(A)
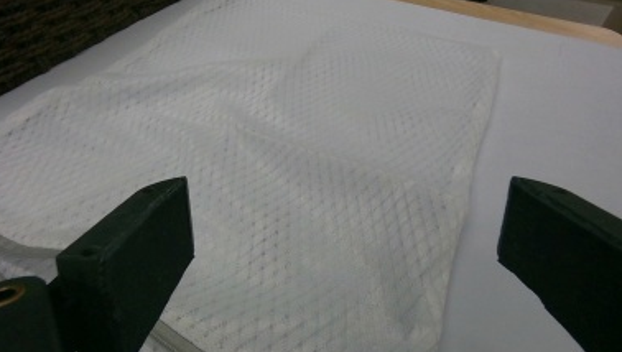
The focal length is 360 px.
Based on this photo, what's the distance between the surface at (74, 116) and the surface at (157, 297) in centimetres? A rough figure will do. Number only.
21
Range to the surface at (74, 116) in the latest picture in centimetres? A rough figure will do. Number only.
23
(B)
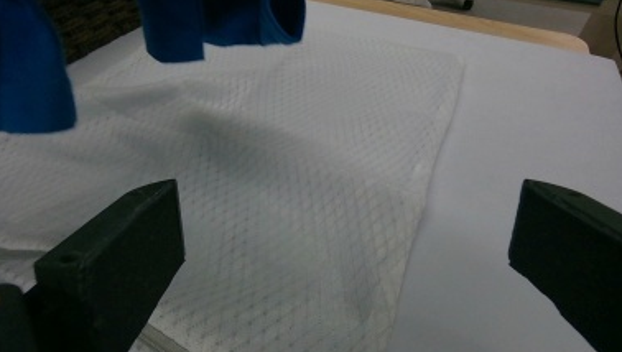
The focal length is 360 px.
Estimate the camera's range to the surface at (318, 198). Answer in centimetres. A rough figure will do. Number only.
21
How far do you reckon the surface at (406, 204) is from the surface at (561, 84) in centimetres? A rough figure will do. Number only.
21
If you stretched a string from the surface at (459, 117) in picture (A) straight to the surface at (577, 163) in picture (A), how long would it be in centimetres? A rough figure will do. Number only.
7
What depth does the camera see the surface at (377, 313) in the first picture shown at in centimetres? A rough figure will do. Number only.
15
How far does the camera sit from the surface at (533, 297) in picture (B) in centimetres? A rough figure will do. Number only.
17
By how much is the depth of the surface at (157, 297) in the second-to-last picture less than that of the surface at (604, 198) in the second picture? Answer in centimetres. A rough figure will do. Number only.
13
